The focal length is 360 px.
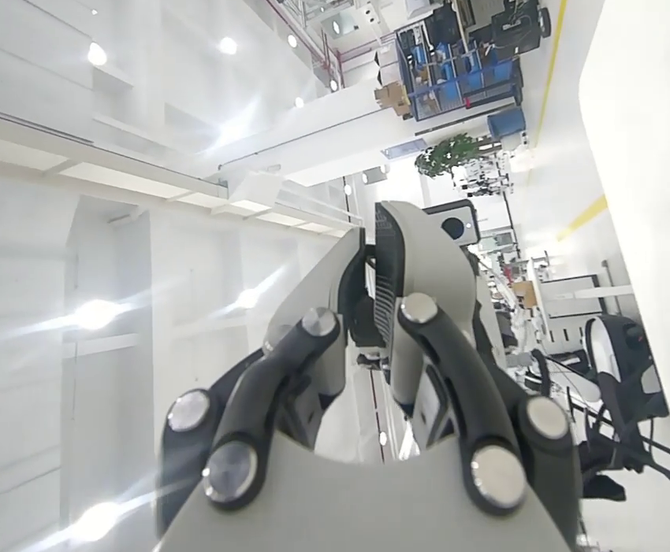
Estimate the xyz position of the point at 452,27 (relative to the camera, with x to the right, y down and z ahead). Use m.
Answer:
(1.472, -3.123, 3.843)

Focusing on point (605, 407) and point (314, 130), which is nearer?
point (605, 407)

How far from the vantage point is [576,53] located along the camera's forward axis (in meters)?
2.222

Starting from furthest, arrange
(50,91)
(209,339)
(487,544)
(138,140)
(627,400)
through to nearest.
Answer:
(209,339) > (138,140) > (50,91) > (627,400) > (487,544)

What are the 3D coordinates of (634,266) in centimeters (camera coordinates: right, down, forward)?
(38.8, -1.3, 42.0)

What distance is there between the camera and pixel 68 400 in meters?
4.383

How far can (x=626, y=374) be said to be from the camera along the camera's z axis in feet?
7.202

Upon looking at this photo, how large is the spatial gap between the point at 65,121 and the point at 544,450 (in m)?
5.104

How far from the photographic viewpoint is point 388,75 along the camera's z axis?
4725 mm

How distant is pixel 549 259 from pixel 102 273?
19.232ft

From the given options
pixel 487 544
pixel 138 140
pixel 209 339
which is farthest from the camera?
pixel 209 339

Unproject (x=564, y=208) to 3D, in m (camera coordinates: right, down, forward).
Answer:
(2.667, -0.793, 3.727)

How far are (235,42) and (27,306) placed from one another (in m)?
4.646

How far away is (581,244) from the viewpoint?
135.94 inches

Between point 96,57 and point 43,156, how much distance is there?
1324 millimetres

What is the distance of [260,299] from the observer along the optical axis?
6186 mm

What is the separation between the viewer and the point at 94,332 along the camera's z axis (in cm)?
460.0

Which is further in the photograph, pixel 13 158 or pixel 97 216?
pixel 97 216

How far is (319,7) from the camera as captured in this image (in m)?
3.717

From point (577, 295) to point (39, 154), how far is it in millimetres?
5232

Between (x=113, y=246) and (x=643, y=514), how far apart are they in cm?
632.3

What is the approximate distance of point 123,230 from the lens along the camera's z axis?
4933 millimetres
